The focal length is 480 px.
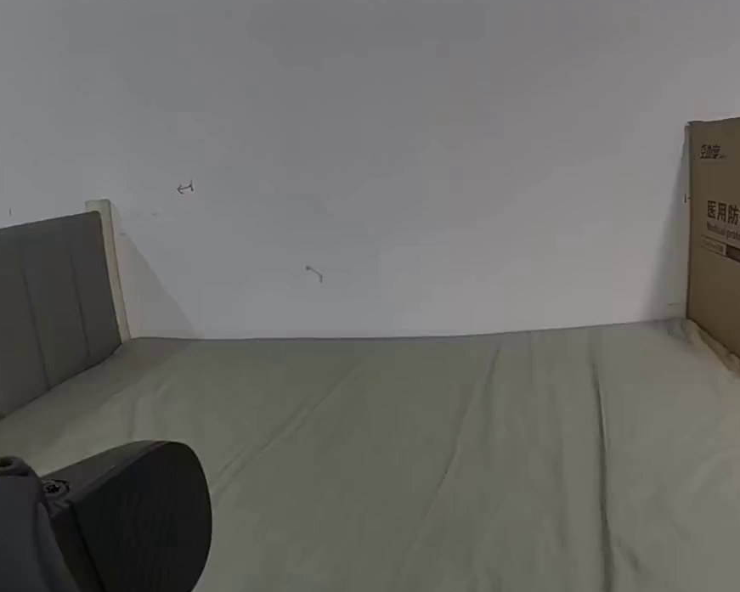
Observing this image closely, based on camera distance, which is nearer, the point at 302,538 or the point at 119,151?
the point at 302,538

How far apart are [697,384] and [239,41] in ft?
4.062

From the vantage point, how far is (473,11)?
93.8cm

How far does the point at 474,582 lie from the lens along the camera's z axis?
1.424 ft

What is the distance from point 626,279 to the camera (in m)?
1.050

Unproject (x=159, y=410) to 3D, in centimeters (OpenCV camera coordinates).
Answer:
(-39.8, 22.0, 85.6)

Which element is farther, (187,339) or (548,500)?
(187,339)

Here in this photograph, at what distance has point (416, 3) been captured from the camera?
0.955 m

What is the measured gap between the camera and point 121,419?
0.826 m

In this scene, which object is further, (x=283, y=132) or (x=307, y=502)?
(x=283, y=132)

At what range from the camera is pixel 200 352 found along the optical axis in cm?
115.5

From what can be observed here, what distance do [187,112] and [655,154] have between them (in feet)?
3.789

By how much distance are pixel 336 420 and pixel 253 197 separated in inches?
23.68

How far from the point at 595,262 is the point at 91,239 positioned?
126.4 cm

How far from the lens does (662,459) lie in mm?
550

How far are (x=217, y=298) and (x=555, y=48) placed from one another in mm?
1026

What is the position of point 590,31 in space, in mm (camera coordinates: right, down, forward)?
(488, -601, 902)

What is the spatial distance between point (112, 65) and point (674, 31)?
145.3 cm

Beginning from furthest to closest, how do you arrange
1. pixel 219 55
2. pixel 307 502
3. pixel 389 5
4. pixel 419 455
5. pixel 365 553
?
1. pixel 219 55
2. pixel 389 5
3. pixel 419 455
4. pixel 307 502
5. pixel 365 553

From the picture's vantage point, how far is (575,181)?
3.309 feet

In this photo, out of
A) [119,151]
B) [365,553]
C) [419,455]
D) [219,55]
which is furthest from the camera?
[119,151]

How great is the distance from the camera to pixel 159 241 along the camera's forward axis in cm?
121.5

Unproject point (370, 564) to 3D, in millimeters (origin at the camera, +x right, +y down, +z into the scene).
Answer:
(-13, 290, 480)
